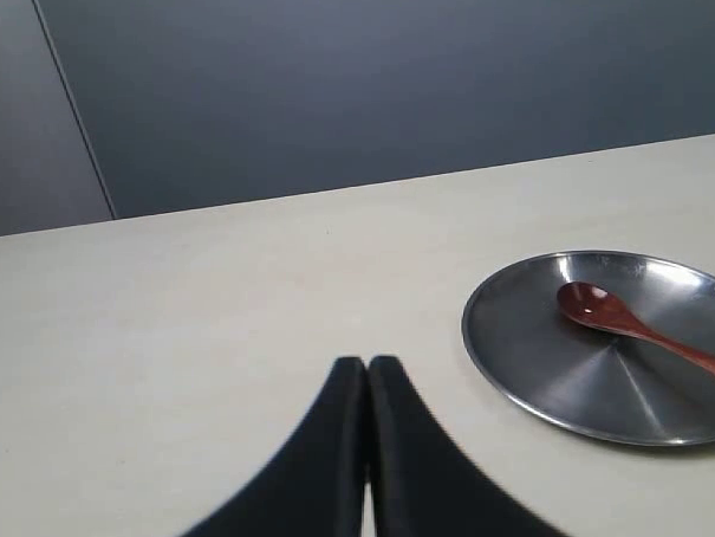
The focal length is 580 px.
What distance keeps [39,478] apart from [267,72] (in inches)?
26.63

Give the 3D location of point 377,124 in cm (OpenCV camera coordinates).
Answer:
(3.3, -23.3, 93.3)

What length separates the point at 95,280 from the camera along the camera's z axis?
57.1 centimetres

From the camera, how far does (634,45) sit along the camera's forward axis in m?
0.88

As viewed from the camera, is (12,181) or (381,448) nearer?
(381,448)

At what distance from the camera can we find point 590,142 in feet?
3.16

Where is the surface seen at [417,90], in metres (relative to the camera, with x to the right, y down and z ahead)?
(0.095, -0.280, 0.905)

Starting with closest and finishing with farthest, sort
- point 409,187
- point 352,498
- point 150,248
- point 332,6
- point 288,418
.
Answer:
point 352,498 < point 288,418 < point 150,248 < point 409,187 < point 332,6

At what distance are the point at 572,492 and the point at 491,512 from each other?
27.5 centimetres

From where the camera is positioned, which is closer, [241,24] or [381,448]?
[381,448]

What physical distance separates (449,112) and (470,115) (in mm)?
35

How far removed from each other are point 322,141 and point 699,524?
30.30 inches

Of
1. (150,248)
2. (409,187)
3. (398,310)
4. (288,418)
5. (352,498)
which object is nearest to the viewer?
(352,498)

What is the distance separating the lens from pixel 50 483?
0.36 meters

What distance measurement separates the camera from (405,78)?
896 millimetres

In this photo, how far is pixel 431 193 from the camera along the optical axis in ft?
2.16

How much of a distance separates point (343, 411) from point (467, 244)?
1.537ft

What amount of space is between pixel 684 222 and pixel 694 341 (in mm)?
189

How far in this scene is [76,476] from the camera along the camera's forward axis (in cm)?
35.9

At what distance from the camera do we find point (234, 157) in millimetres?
954

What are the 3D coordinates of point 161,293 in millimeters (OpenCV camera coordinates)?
(-179, 23, 533)

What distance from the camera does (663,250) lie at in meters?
0.50

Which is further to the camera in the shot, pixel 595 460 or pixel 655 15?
pixel 655 15
